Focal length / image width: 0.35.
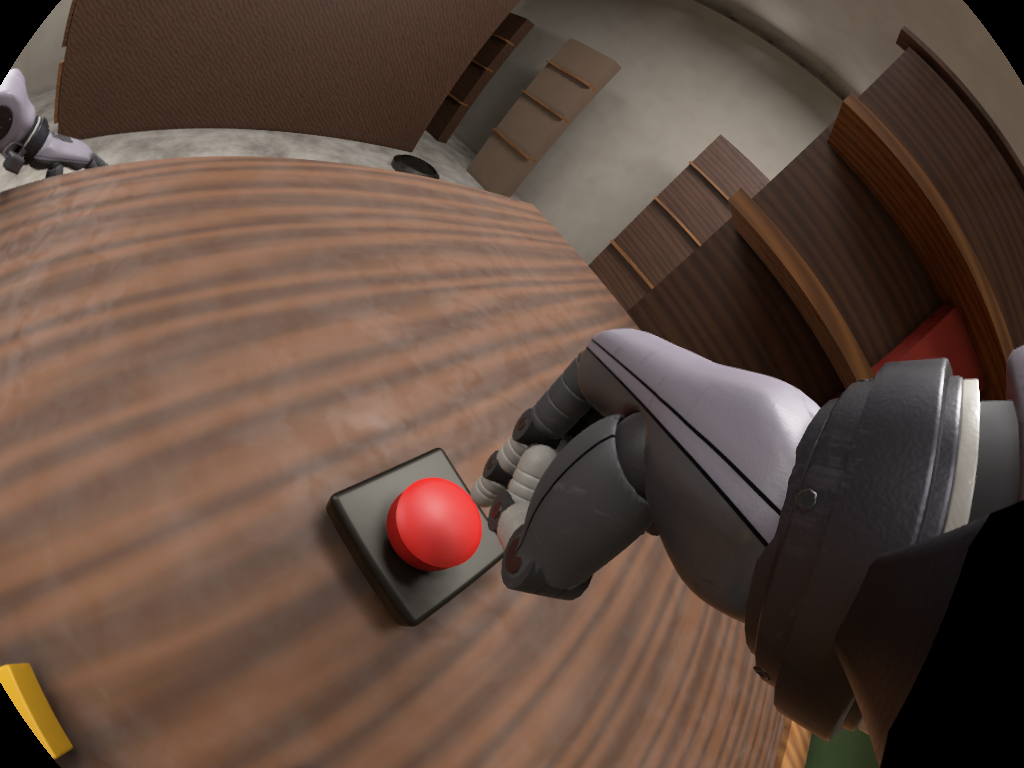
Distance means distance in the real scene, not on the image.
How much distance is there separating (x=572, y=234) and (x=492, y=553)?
3681 mm

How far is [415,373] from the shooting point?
0.302m

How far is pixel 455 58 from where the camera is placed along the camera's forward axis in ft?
6.757

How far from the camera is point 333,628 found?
153 millimetres

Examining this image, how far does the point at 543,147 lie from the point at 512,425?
3.298m

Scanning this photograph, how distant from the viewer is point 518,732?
163 mm

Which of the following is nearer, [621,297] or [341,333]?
[341,333]

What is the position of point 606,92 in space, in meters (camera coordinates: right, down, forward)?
(0.974, -3.006, 2.733)

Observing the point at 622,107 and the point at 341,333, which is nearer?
the point at 341,333

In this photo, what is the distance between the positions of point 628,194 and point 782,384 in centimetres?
359.7

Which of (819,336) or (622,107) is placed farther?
(622,107)

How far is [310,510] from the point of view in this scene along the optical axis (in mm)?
187

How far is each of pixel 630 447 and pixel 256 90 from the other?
117.06 inches

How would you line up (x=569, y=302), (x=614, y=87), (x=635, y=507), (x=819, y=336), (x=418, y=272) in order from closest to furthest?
(x=635, y=507) < (x=418, y=272) < (x=569, y=302) < (x=819, y=336) < (x=614, y=87)

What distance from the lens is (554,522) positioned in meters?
0.080

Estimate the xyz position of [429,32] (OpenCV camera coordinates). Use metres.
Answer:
(-0.626, -2.667, 1.718)

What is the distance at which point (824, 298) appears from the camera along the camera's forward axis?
47.5cm

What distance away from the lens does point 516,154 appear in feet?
9.496

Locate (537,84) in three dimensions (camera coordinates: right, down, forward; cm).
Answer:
(24.1, -283.2, 254.0)

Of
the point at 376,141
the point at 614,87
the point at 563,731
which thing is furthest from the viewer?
the point at 614,87

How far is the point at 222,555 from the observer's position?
137mm

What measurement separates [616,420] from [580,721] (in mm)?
280

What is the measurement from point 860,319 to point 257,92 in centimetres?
332.4
